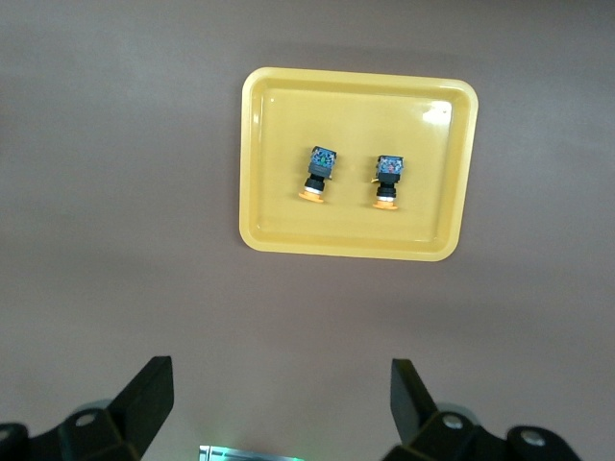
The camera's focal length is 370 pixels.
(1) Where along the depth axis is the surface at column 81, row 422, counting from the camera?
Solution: approximately 4.1 in
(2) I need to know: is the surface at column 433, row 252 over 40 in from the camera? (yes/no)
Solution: no
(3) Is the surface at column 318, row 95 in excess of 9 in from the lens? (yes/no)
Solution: yes
